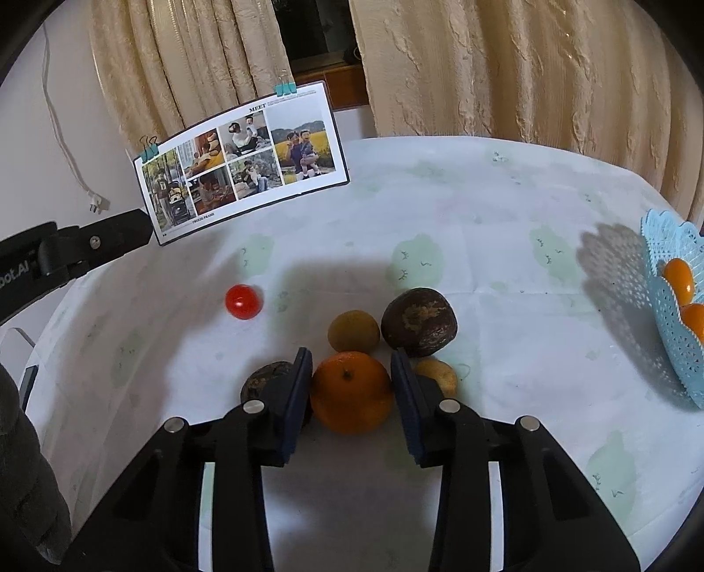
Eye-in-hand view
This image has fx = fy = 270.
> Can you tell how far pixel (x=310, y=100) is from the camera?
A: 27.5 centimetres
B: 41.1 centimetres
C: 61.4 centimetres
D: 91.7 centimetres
A
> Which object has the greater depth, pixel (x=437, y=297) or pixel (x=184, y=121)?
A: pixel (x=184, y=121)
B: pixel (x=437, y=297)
A
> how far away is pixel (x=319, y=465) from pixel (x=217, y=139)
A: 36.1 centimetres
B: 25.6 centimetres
A
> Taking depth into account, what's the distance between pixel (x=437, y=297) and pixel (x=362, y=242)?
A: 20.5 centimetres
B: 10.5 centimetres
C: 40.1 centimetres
B
